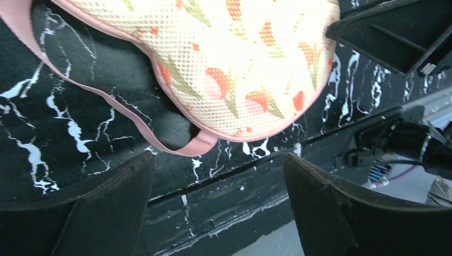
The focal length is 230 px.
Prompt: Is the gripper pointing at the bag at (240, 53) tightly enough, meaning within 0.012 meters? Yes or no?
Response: no

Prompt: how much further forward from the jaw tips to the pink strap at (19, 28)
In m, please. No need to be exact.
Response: 0.07 meters

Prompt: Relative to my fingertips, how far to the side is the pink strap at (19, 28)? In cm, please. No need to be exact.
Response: left 14 centimeters

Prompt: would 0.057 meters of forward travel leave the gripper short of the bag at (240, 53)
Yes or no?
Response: yes

